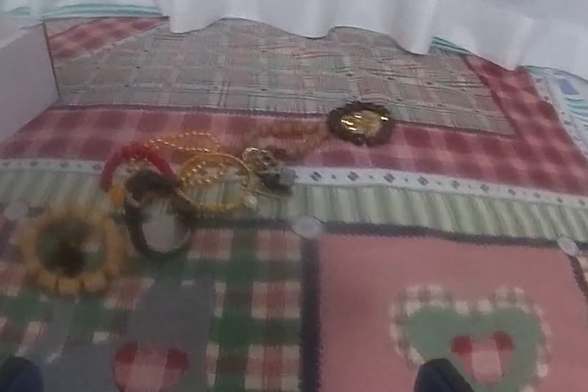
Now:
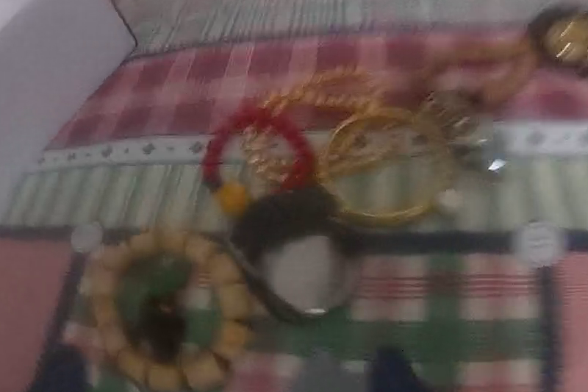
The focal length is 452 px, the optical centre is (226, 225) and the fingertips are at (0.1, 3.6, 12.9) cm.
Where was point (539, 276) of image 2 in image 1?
[306, 242]
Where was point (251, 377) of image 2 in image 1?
[123, 288]
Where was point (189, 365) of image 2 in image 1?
[86, 277]
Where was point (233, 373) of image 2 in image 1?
[112, 286]
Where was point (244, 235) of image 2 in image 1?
[125, 213]
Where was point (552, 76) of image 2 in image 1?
[339, 143]
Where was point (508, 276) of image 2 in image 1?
[286, 242]
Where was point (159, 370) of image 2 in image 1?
[66, 280]
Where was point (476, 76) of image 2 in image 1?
[284, 141]
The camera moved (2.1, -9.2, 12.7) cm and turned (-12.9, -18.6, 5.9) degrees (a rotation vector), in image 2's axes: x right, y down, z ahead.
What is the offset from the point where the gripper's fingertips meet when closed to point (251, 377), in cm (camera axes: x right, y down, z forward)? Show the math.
In image 1: (123, 288)
Lens distortion: small
Without the rotation = (123, 288) rotated by (12.9, 18.6, -5.9) degrees = (274, 187)
Parallax in y = 187 − 377 = -190 px
Pixels from centre = 187 − 225 = -38 px
Depth = (focal length × move down − pixels from centre × move ahead) / parallax = (452 × (-9.2) − (-38) × 12.7) / (-190) = (-4158.4 − (-482.6)) / (-190) = -3675.8 / (-190) = 19.3 cm
Right of the camera ≈ 1.1 cm
Down from the camera ≈ 6.8 cm
From the fingertips = (right, down, depth) − fingertips = (1.1, 6.8, 19.3) − (0.1, 3.6, 12.9) = (1.0, 3.2, 6.4) cm
Between the fingers? no
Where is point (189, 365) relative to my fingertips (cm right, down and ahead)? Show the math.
In image 1: (86, 277)
Lens distortion: small
Without the rotation = (86, 277) rotated by (12.9, 18.6, -5.9) degrees = (238, 180)
Parallax in y = 180 − 365 = -185 px
Pixels from centre = 180 − 225 = -45 px
Depth = (focal length × move down − pixels from centre × move ahead) / parallax = (452 × (-9.2) − (-45) × 12.7) / (-185) = (-4158.4 − (-571.5)) / (-185) = -3586.9 / (-185) = 19.4 cm
Right of the camera ≈ -1.7 cm
Down from the camera ≈ 6.3 cm
From the fingertips = (right, down, depth) − fingertips = (-1.7, 6.3, 19.4) − (0.1, 3.6, 12.9) = (-1.8, 2.7, 6.5) cm
Between the fingers? no
